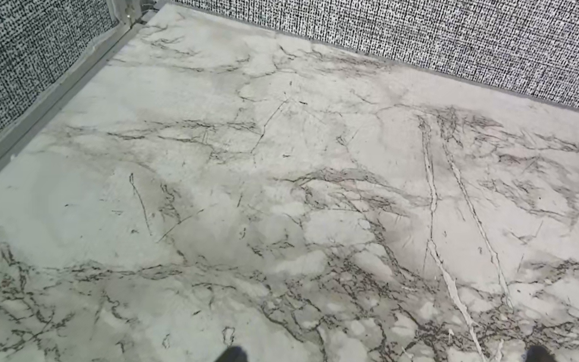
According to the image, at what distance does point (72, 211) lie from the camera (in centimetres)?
35.0

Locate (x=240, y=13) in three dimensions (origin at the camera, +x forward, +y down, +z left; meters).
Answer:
(0.538, -0.208, 0.060)

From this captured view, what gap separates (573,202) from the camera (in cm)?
36.9

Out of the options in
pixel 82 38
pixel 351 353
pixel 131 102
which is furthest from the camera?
pixel 82 38

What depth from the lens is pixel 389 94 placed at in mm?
451

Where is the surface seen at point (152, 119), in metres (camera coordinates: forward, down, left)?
(0.409, -0.056, 0.122)

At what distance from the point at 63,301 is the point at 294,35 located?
352 millimetres

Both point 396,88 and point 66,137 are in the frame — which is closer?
point 66,137

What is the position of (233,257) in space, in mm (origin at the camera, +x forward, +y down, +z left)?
(330, 54, 38)

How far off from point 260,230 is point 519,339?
221 mm

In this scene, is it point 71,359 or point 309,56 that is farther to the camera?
point 309,56

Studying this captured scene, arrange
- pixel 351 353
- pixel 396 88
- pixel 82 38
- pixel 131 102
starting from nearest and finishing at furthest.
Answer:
pixel 351 353, pixel 131 102, pixel 396 88, pixel 82 38

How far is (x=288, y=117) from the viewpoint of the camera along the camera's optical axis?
1.379ft

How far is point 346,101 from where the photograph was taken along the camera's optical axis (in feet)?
1.443

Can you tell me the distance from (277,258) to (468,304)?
0.156 metres

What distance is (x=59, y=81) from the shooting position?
0.497 m

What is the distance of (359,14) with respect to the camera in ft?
1.627

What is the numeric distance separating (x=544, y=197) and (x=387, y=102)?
0.641 feet

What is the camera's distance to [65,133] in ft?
1.291

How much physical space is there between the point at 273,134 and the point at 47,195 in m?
0.180

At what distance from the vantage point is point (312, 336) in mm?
296

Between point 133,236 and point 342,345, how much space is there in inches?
6.86

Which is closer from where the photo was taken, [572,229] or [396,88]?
[572,229]
